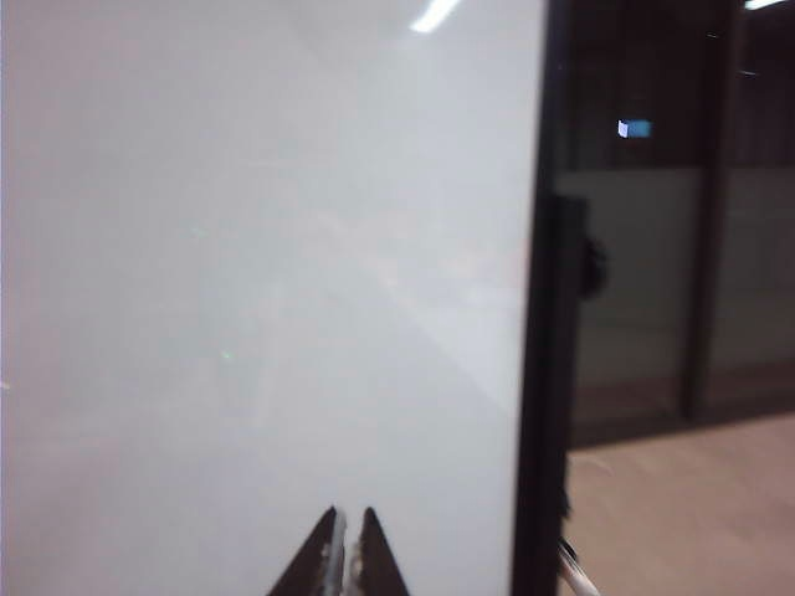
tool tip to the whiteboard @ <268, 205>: 0.284 m.
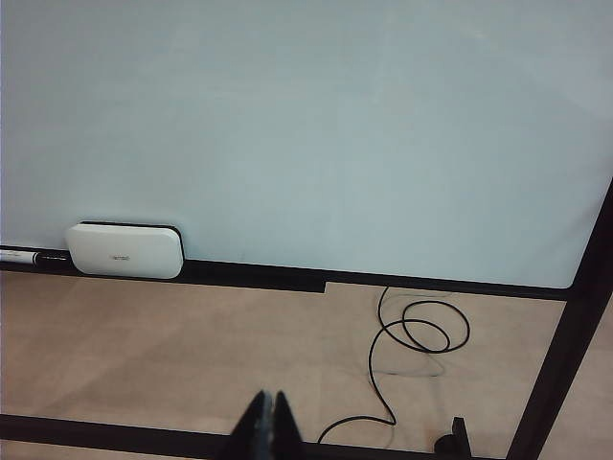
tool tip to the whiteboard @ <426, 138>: 0.368 m.
